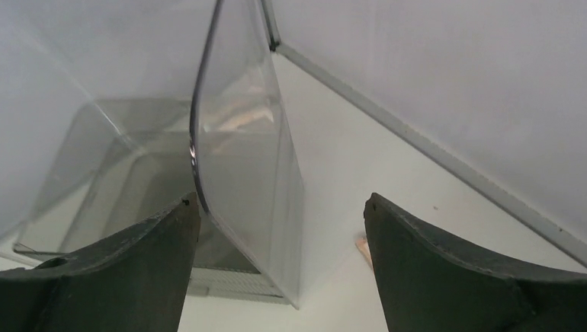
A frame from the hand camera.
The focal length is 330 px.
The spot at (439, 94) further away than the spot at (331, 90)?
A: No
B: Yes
A
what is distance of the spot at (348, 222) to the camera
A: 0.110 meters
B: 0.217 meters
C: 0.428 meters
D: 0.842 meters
C
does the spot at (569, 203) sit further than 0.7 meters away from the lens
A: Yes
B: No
B
